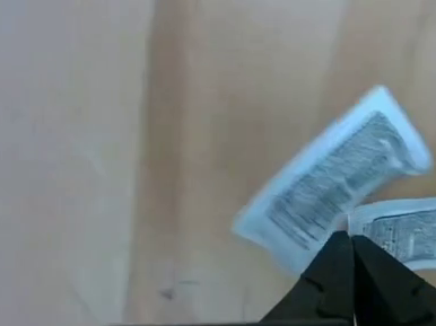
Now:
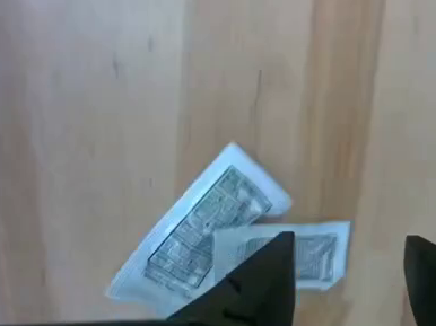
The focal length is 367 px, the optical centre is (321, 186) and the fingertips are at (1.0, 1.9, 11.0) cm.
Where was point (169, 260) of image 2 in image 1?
[295, 205]
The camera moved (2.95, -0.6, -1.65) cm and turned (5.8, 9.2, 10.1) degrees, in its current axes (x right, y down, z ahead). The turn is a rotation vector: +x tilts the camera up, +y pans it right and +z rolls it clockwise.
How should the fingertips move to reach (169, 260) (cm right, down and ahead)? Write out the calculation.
Match in image 1: (295, 205)
Lens distortion: small
Corrected for the turn = (295, 205) rotated by (-5.8, -9.2, -10.1) degrees = (241, 253)
Disparity in x = 241 − 169 = 72 px
Pixels from centre = 241 − 321 = -80 px
Depth = (focal length × move right − pixels from centre × move ahead) / disparity = (367 × 2.95 − (-80) × (-1.65)) / 72 = (1082.65 − 132) / 72 = 950.65 / 72 = 13.2 cm
Right of the camera = (x − centre x) × depth / focal length = (169 − 321) × 13.2 / 367 = -5.5 cm
Down from the camera = (y − centre y) × depth / focal length = (260 − 186) × 13.2 / 367 = 2.7 cm
Offset = (right, down, depth) − fingertips = (-5.5, 2.7, 13.2) − (1.0, 1.9, 11.0) = (-6.5, 0.8, 2.2) cm
Between the fingers? no
